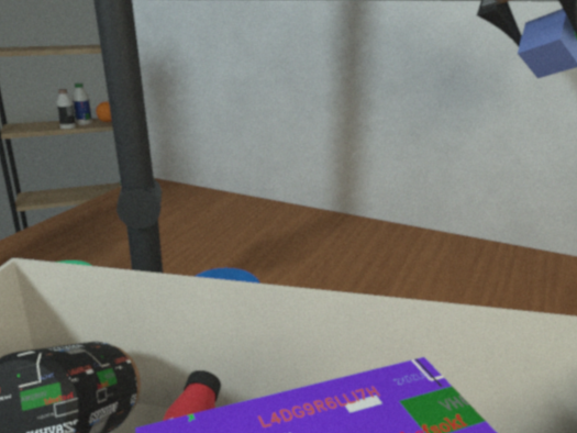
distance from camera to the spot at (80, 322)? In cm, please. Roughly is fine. Approximately 54 cm
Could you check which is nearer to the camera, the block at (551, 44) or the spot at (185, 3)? The block at (551, 44)
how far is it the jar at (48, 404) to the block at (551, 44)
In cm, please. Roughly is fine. Approximately 68 cm
